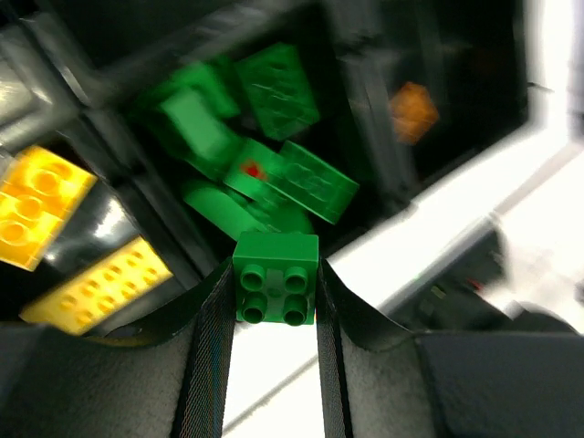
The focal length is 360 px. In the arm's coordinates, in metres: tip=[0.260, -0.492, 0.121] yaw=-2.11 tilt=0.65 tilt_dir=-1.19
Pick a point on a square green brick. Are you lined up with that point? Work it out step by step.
Square green brick: pixel (307, 180)
Where the gripper would land if it went straight down: (276, 263)
Error right in the image ≈ 0.051 m
Error up in the image ≈ 0.013 m
Image right, in the arm's axes = (cos(yaw), sin(yaw)) = (cos(-2.11), sin(-2.11)) = (-0.513, -0.858)
Image up, in the arm's axes = (-sin(yaw), cos(yaw)) = (0.858, -0.513)
Move = error right * image right + error up * image up = 0.051 * (-0.513, -0.858) + 0.013 * (0.858, -0.513) = (-0.015, -0.050) m
Target = tip + move = (0.260, -0.492) + (-0.015, -0.050) = (0.245, -0.542) m
Distance to move = sqrt((-0.015)^2 + (-0.050)^2) = 0.052 m
Lined up (within 0.02 m)? 0.052 >= 0.02, so no
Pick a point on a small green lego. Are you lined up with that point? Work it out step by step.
Small green lego: pixel (275, 264)
Where the gripper would land if it went straight down: (276, 263)
Error right in the image ≈ -0.007 m
Error up in the image ≈ 0.010 m
Image right, in the arm's axes = (cos(yaw), sin(yaw)) = (cos(-2.11), sin(-2.11)) = (-0.513, -0.858)
Image up, in the arm's axes = (-sin(yaw), cos(yaw)) = (0.858, -0.513)
Move = error right * image right + error up * image up = -0.007 * (-0.513, -0.858) + 0.010 * (0.858, -0.513) = (0.012, 0.001) m
Target = tip + move = (0.260, -0.492) + (0.012, 0.001) = (0.272, -0.491) m
Distance to move = sqrt(0.012^2 + 0.001^2) = 0.012 m
Lined up (within 0.02 m)? 0.012 < 0.02, so yes
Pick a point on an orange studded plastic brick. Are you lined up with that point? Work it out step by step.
Orange studded plastic brick: pixel (124, 276)
Where the gripper would land if it went straight down: (276, 263)
Error right in the image ≈ -0.064 m
Error up in the image ≈ -0.044 m
Image right, in the arm's axes = (cos(yaw), sin(yaw)) = (cos(-2.11), sin(-2.11)) = (-0.513, -0.858)
Image up, in the arm's axes = (-sin(yaw), cos(yaw)) = (0.858, -0.513)
Move = error right * image right + error up * image up = -0.064 * (-0.513, -0.858) + (-0.044) * (0.858, -0.513) = (-0.005, 0.077) m
Target = tip + move = (0.260, -0.492) + (-0.005, 0.077) = (0.255, -0.415) m
Distance to move = sqrt((-0.005)^2 + 0.077^2) = 0.077 m
Lined up (within 0.02 m)? 0.077 >= 0.02, so no
